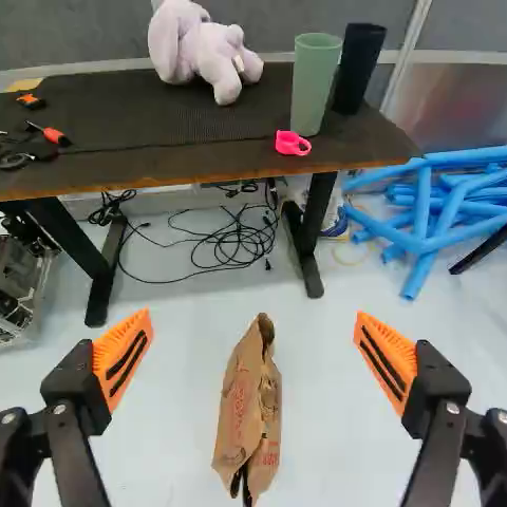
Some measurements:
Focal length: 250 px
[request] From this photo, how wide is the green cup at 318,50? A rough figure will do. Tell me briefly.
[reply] 77 mm or so.
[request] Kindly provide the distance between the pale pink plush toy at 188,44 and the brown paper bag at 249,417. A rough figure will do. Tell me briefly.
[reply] approx 938 mm
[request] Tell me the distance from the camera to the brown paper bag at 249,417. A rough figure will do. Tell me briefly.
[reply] Somewhere near 559 mm.
